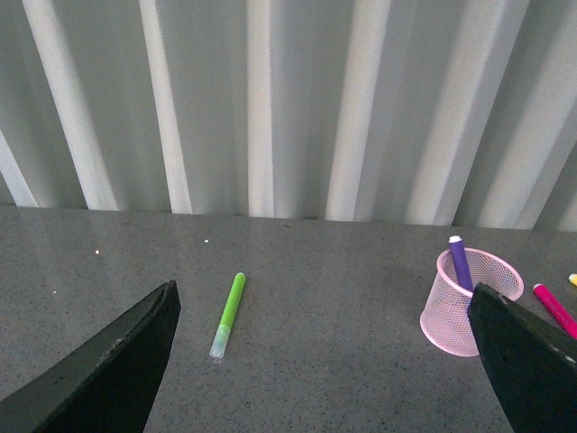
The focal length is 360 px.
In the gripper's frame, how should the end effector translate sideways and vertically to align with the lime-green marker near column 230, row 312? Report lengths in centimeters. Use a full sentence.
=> To line the gripper up with the lime-green marker near column 230, row 312 in its own frame, it should move 8 cm to the left and 25 cm down.
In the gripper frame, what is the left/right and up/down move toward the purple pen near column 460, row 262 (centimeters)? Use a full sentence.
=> To center the purple pen near column 460, row 262 on the tool axis, the gripper moves 19 cm to the right and 18 cm down.
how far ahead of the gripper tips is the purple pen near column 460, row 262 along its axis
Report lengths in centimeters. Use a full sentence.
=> The approach depth from the fingertips to the purple pen near column 460, row 262 is about 26 cm.
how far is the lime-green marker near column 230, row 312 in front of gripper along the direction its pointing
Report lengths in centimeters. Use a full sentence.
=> The forward distance from the fingertips along the gripper's pointing direction to the lime-green marker near column 230, row 312 is 25 cm.
